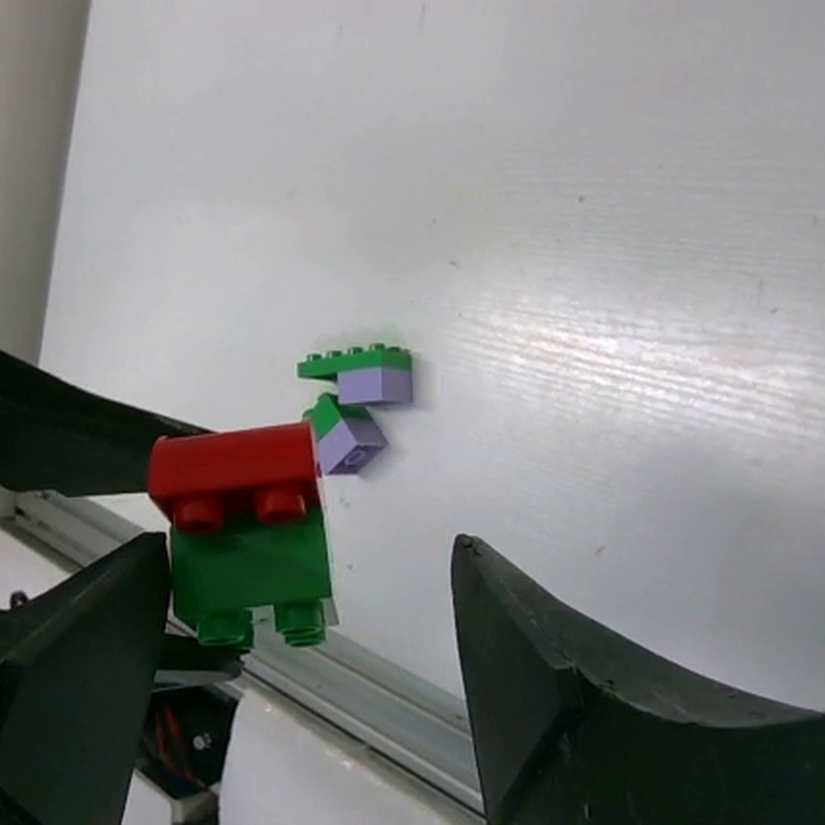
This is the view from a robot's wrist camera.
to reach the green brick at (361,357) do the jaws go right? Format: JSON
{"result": true}

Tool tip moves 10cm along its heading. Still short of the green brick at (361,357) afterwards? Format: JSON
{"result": true}

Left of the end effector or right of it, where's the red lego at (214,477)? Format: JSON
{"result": "left"}

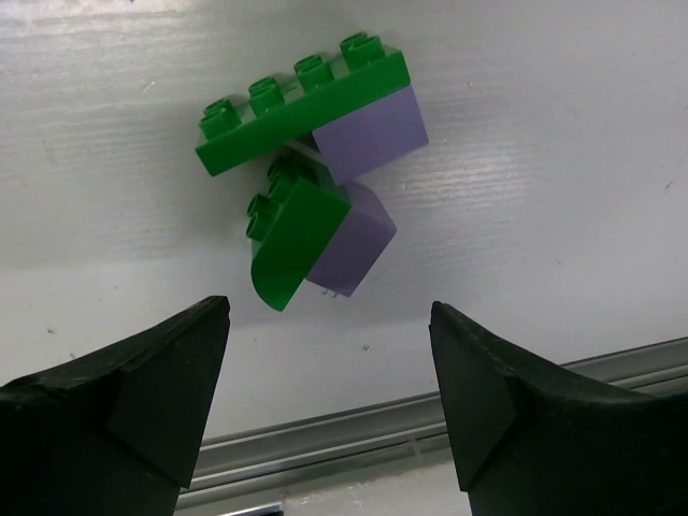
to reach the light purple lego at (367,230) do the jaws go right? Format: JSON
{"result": true}

